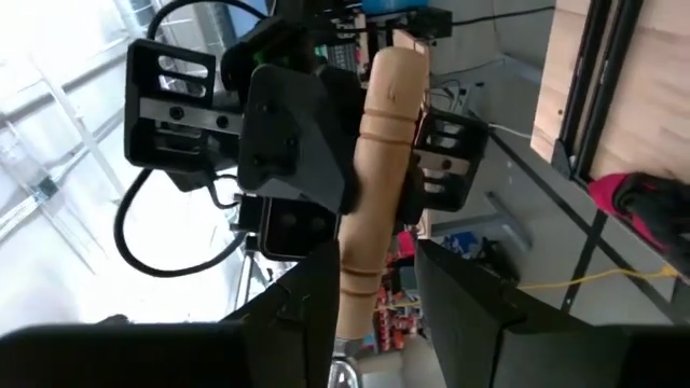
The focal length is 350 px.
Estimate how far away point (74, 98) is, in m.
3.084
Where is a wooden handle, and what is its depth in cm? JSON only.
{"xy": [401, 68], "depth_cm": 9.8}
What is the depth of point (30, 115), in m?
2.662
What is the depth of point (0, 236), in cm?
225.5
